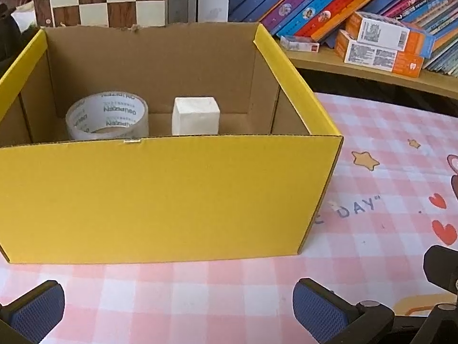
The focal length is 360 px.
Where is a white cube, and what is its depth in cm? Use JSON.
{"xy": [196, 116], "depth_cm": 32.9}
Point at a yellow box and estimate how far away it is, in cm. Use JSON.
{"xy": [241, 193], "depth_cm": 22.1}
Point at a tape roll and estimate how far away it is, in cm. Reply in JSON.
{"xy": [111, 113], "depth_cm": 38.1}
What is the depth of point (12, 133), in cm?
26.9
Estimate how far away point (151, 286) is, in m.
0.257
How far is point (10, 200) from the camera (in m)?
0.214
